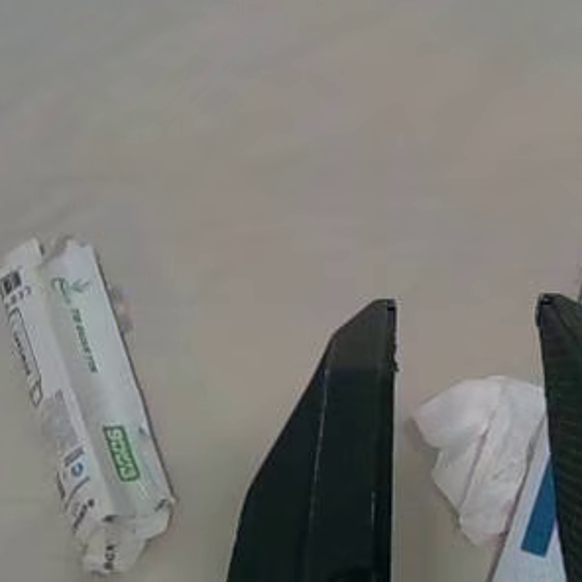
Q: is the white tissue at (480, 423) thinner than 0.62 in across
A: no
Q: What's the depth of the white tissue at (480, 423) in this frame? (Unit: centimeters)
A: 25.9
